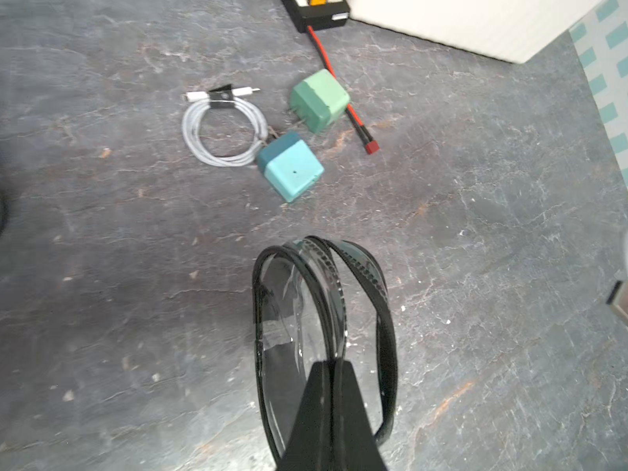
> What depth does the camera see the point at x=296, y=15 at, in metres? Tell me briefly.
From where the picture was taken, the point at x=296, y=15 is about 0.281 metres away.
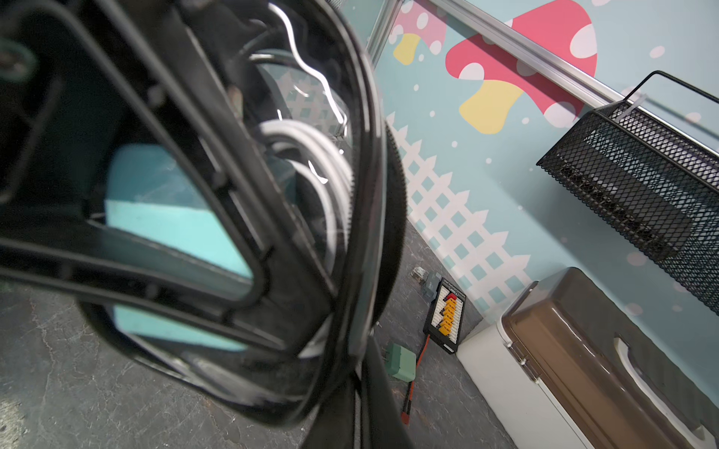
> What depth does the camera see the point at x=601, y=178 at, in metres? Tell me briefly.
From where the picture was taken, the point at x=601, y=178 is about 0.308 metres away.
